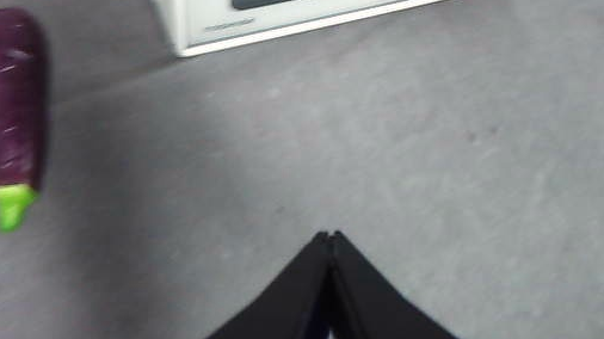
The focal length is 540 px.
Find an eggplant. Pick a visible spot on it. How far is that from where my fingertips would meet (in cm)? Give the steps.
Where the fingertips would meet: pixel (333, 270), depth ≈ 12.3 cm
Eggplant: pixel (13, 43), depth ≈ 40.0 cm
Ahead = object depth − fingertip depth = 40.0 − 12.3 = 27.7 cm
Right of the fingertips ≈ -23.2 cm
Down from the fingertips ≈ -10.1 cm
Distance = √(ahead² + right² + down²) = √(27.7² + (-23.2)² + (-10.1)²) = 37.5 cm
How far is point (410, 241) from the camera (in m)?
0.442
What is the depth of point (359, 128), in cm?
47.5
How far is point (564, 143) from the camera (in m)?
0.514
